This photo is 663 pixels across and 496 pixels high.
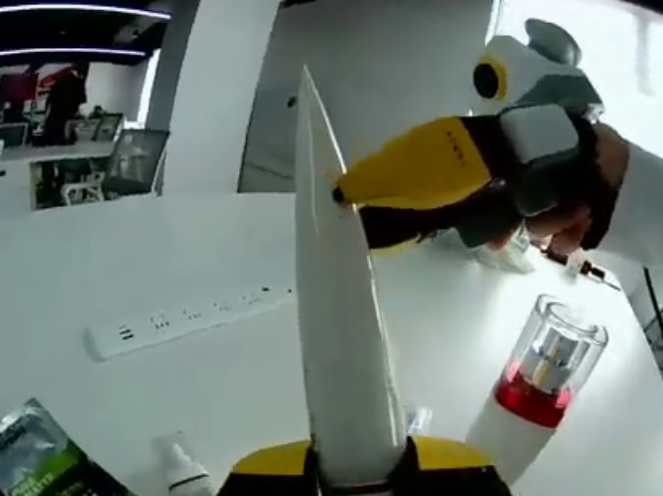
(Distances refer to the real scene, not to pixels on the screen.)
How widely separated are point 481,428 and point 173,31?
3.23 m

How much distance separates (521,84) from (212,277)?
0.42m

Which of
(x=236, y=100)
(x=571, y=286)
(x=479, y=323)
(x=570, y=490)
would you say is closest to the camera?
(x=570, y=490)

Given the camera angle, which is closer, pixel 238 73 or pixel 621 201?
pixel 621 201

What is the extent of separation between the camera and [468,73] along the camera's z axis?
2.20 meters

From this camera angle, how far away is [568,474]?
19.9cm

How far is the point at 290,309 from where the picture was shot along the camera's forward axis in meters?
0.41

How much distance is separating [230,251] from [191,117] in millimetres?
2298

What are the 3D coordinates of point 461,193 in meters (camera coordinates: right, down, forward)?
(0.044, -0.020, 0.111)

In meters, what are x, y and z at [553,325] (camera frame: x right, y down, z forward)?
(0.096, 0.032, 0.122)

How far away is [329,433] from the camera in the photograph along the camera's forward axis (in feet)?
0.28

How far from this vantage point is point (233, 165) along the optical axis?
2.88 m

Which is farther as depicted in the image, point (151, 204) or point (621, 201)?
point (151, 204)

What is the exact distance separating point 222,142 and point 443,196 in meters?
2.89

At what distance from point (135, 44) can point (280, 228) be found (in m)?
6.31

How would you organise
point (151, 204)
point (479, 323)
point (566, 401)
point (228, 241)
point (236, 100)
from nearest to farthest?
point (566, 401) < point (479, 323) < point (228, 241) < point (151, 204) < point (236, 100)

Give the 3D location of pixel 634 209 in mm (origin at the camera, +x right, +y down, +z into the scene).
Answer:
(171, -28, 137)

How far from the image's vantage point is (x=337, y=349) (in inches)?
3.70

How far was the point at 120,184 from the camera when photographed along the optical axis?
168.4 cm

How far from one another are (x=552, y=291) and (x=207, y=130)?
2.62 metres

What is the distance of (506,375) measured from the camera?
0.447 feet

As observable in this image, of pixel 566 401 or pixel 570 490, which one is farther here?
pixel 570 490

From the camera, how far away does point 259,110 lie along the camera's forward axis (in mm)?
3411
